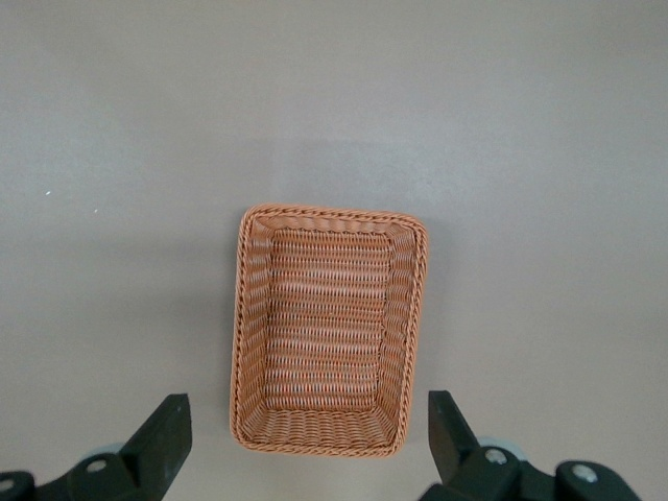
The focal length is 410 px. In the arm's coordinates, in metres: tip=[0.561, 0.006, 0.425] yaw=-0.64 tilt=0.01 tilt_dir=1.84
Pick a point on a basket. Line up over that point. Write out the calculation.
Basket: at (329, 213)
Going straight down, the gripper lands at: (328, 261)
Gap right in the image ≈ 0.003 m
Gap up in the image ≈ 0.070 m
Image right, in the arm's axes = (cos(yaw), sin(yaw)) = (cos(-0.64), sin(-0.64)) = (0.802, -0.597)
Image up, in the arm's axes = (-sin(yaw), cos(yaw)) = (0.597, 0.802)
Move = gap right × image right + gap up × image up = 0.003 × (0.802, -0.597) + 0.070 × (0.597, 0.802) = (0.044, 0.054) m
Goal = tip + move = (0.561, 0.006) + (0.044, 0.054) = (0.605, 0.060) m
Length of the move = √(0.044² + 0.054²) = 0.070 m
Lined up to begin with (within 0.02 m)? 0.070 ≥ 0.02, so no
